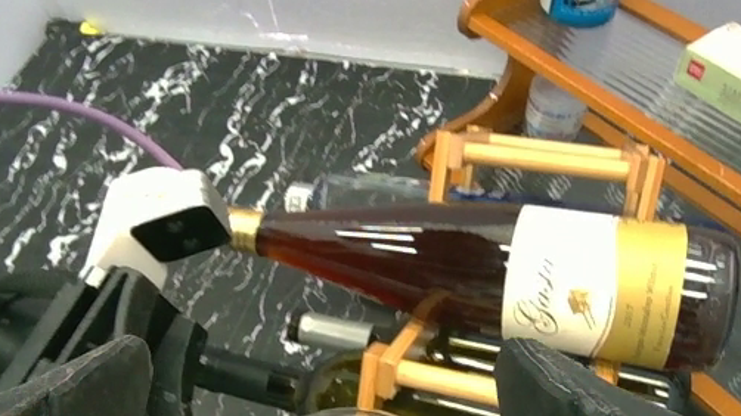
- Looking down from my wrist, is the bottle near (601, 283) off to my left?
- No
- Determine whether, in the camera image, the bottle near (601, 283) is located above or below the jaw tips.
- Above
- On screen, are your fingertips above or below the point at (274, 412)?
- Above
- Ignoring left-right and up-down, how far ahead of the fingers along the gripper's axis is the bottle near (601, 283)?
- 0.109 m
